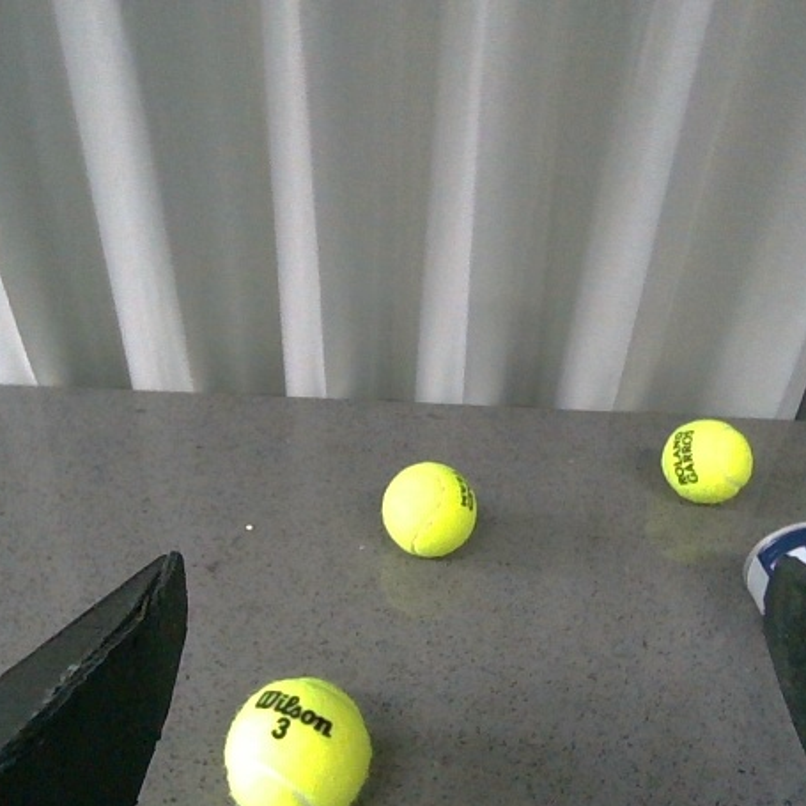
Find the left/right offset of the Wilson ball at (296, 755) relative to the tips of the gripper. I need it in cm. Left: 5.6 centimetres
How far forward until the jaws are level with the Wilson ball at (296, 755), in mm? 120 millimetres
